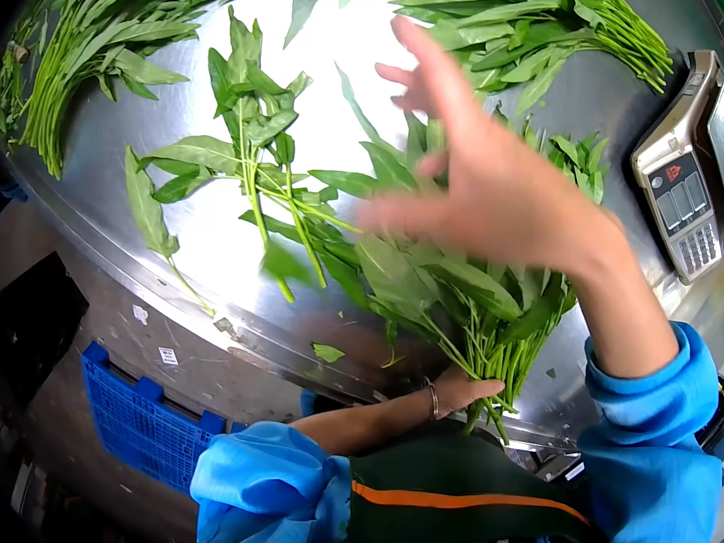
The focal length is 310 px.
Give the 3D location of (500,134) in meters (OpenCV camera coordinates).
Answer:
(0.059, -0.061, 0.117)

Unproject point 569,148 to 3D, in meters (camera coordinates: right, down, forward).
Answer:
(0.237, -0.148, 0.283)

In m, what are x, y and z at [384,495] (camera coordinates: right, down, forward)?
(0.008, 0.156, 0.176)

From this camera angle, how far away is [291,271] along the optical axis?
19.4 cm

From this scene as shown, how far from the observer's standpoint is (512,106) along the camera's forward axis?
28.1 centimetres

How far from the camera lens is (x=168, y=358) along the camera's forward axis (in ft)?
4.529

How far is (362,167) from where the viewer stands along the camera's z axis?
0.302 meters

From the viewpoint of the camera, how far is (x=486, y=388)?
1.155 feet

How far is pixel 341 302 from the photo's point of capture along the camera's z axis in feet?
1.198

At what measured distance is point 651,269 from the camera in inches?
14.68

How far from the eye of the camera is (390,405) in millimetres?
332

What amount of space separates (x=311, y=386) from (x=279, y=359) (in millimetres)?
53

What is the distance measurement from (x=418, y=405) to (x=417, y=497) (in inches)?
6.90

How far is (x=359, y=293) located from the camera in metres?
0.357
